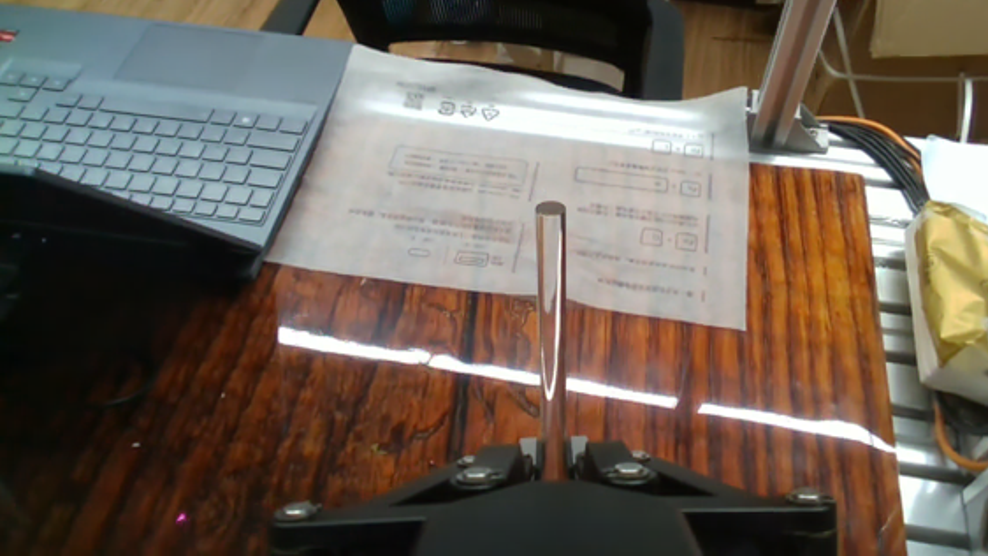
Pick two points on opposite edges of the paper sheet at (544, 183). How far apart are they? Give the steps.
Actual size ≈ 34.2 cm
Edges: (315, 155), (746, 209)
Apparent size = sqrt((746 - 315)^2 + (209 - 155)^2) = 434 px
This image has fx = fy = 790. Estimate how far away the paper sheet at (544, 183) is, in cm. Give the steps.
Distance = focal length * actual size / apparent size = 790 * 34.2 / 434 = 62.3 cm
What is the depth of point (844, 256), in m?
0.585
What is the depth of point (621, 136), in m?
0.656
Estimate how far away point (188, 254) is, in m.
0.562
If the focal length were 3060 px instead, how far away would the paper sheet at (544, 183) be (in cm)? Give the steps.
Distance = focal length * actual size / apparent size = 3060 * 34.2 / 434 = 241.1 cm
